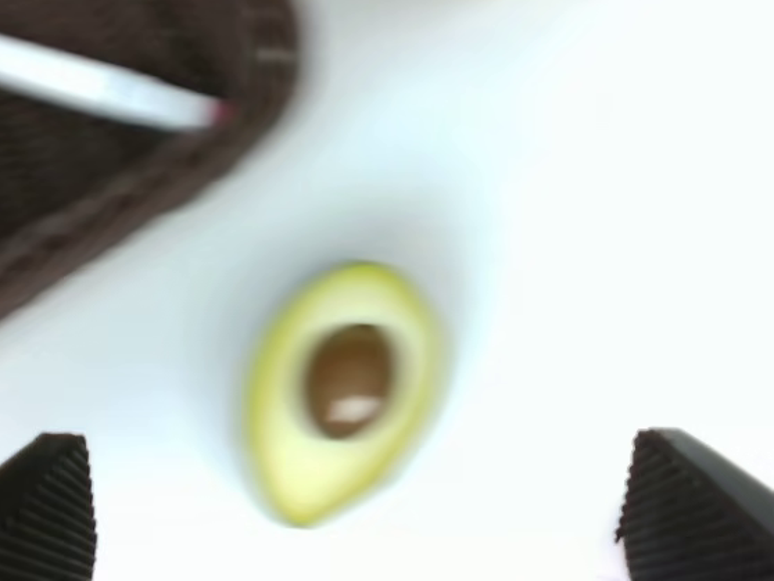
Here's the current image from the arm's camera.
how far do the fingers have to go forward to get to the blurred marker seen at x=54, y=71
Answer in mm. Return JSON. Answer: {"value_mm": 193}
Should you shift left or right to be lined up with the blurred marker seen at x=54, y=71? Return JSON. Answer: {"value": "left"}
